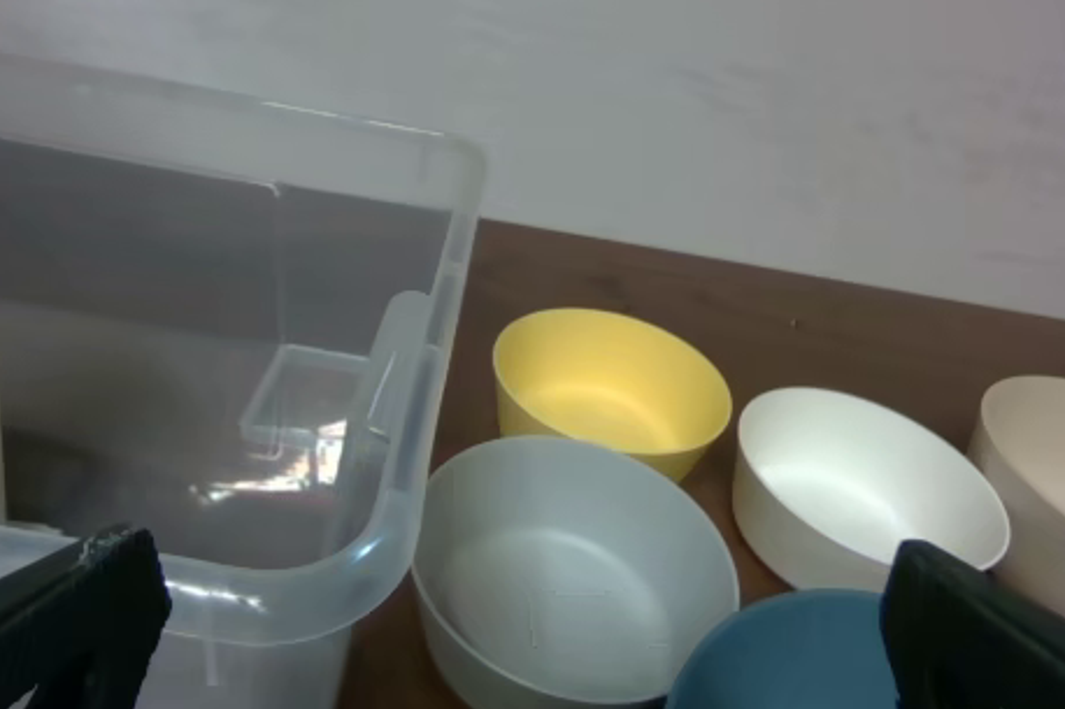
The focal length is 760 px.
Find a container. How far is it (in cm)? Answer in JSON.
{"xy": [856, 484], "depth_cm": 38.4}
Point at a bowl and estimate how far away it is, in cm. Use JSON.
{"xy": [573, 570], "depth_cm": 31.0}
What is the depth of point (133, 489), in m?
0.304
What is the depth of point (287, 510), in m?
0.310
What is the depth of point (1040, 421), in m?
0.404
